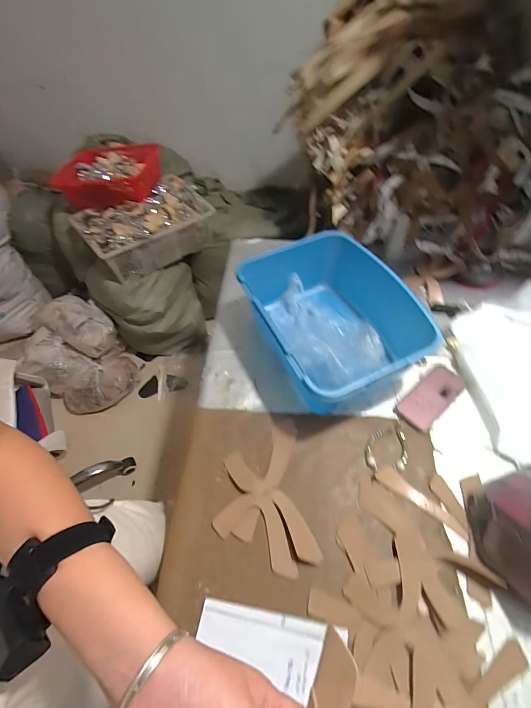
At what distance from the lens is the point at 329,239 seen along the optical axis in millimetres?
750

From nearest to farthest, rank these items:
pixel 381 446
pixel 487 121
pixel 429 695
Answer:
pixel 429 695 < pixel 381 446 < pixel 487 121

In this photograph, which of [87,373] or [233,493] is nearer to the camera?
[233,493]

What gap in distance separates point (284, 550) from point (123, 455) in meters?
1.036

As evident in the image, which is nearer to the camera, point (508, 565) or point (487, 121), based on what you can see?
point (508, 565)

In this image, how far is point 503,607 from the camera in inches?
19.96

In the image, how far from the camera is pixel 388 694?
458 millimetres

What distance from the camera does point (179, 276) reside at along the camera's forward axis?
144.7cm

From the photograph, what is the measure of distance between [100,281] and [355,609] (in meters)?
1.366

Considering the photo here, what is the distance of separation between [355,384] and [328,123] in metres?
0.866

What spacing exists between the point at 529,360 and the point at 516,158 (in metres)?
0.435

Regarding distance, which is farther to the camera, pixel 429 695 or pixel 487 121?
pixel 487 121

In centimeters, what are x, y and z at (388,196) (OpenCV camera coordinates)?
(29.6, -38.0, 82.8)

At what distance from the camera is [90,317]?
4.659ft

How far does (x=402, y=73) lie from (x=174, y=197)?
0.882m

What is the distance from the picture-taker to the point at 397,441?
25.25 inches

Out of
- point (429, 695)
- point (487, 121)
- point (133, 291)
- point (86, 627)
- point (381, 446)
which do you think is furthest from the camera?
point (133, 291)

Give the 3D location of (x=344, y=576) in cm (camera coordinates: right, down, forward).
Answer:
(12.3, 34.4, 53.1)

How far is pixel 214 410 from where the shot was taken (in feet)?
2.291

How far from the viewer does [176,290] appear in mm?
1449

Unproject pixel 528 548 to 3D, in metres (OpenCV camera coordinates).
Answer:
(0.358, 0.264, 0.467)

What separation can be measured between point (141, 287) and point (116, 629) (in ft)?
4.222

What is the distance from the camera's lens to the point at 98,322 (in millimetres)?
1437
